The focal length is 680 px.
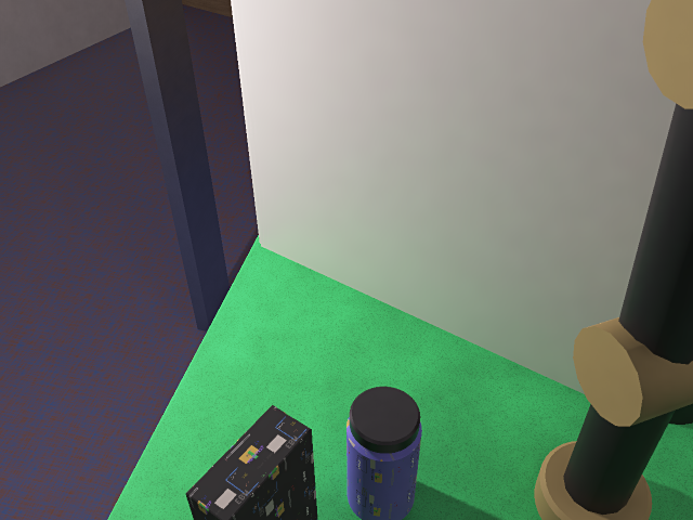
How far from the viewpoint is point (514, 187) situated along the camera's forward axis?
60.4 cm

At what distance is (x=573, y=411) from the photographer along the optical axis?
0.68m

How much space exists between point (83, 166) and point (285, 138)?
216.5 centimetres

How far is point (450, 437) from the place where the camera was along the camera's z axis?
0.66m

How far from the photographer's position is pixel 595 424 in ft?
1.68

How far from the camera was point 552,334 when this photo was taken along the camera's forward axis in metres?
0.68

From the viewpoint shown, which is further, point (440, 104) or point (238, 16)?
point (238, 16)

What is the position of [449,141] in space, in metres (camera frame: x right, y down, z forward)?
(0.094, -0.108, 0.616)

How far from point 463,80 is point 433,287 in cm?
24.6

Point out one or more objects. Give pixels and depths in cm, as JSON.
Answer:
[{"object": "jar", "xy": [382, 453], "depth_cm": 51.8}]

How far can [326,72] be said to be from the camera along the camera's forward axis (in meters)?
0.65

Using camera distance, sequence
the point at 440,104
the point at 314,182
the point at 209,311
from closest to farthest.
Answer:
the point at 440,104 → the point at 314,182 → the point at 209,311

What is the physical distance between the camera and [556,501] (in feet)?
1.88

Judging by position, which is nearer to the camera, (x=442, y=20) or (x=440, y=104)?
(x=442, y=20)

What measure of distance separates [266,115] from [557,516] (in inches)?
19.12

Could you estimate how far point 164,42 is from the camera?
4.797ft

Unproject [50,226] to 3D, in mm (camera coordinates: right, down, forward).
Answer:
(-1040, -116, 2373)

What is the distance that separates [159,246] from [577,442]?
6.338ft
